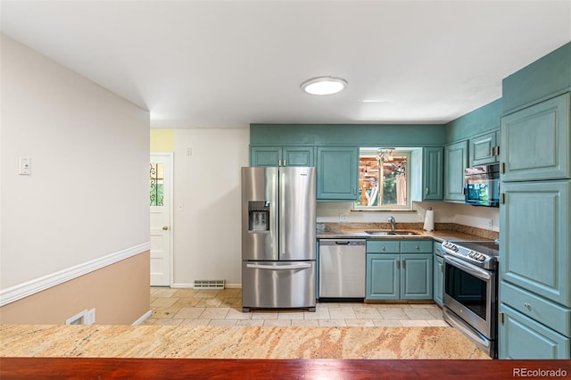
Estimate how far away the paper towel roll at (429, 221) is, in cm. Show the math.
Endpoints: (429, 209), (429, 231)
True span ≈ 31.1 cm
Span in the image = 231 - 209 = 22 px
Focal length ≈ 290 px
Distance = focal length · true span / span in the image = 290 · 31.1 / 22 = 410.0 cm
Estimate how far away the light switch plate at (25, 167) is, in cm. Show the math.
Endpoints: (24, 157), (24, 175)
True span ≈ 11.4 cm
Span in the image = 175 - 157 = 18 px
Distance = focal length · true span / span in the image = 290 · 11.4 / 18 = 183.7 cm
